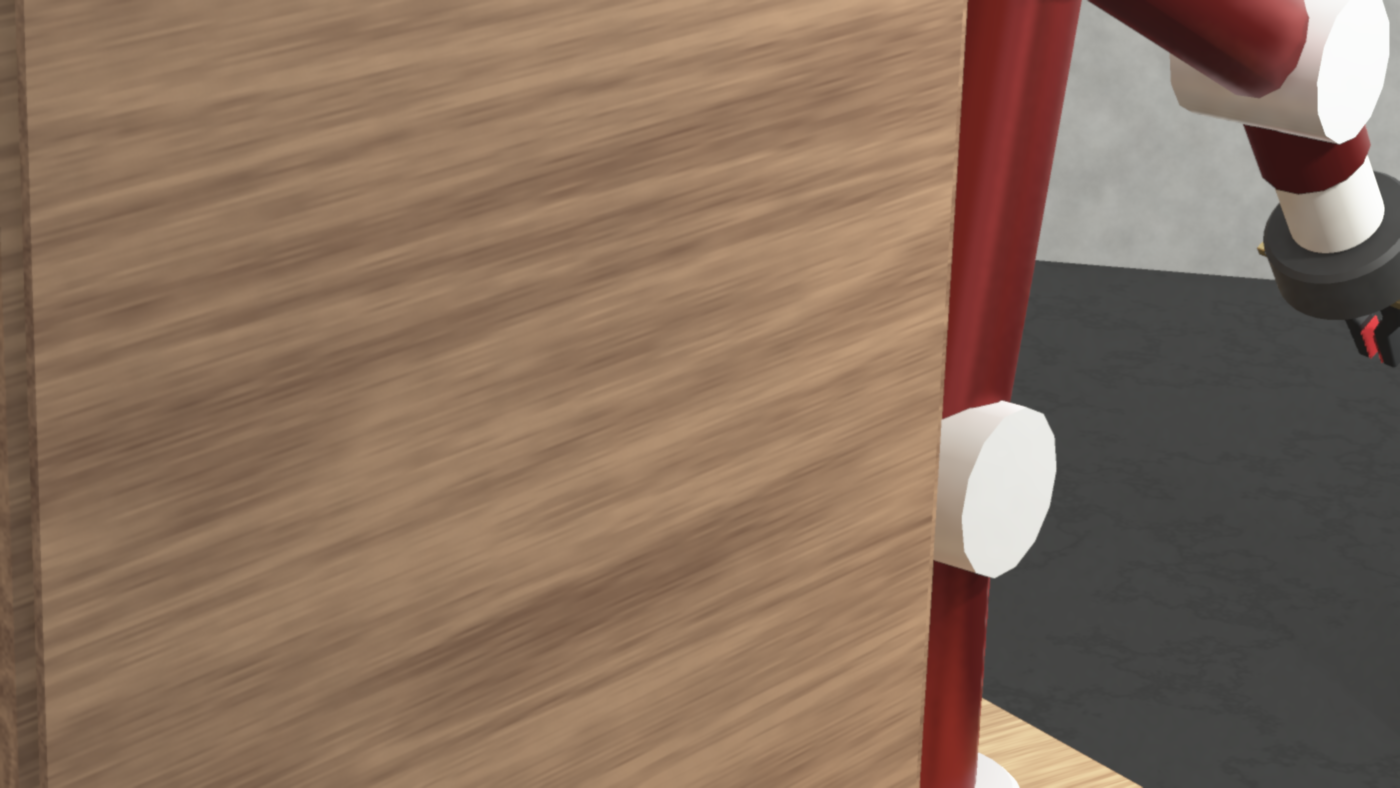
**Question:** I want to know how far the surface at (993,750) is from the camera. [meters] A rough figure will do. Reply in plain English.
**Answer:** Somewhere near 1.7 m.

**Question:** From the surface at (932,774), how far is the surface at (741,97) (meters)? A rough figure will do. Reply in plain English.
**Answer:** About 0.4 m, straight-line.

**Question:** Which one is less deep in the scene, the surface at (741,97) or the surface at (955,654)? Reply in plain English.
**Answer:** That would be the surface at (741,97).

**Question:** The surface at (829,751): less than 2 m from camera? Answer yes or no.
**Answer:** Yes

**Question:** I want to know how far the surface at (990,657) is from the camera. [meters] A rough figure will do. Reply in plain English.
**Answer:** It's about 3.4 m away.

**Question:** Find the depth of the surface at (932,774). [meters] A rough figure will do. Reply in plain English.
**Answer:** Estimated at 1.5 m.

**Question:** how far is it the surface at (993,750) to the surface at (829,751)
[meters] A rough figure will do. Reply in plain English.
**Answer:** Estimated: 0.4 m.

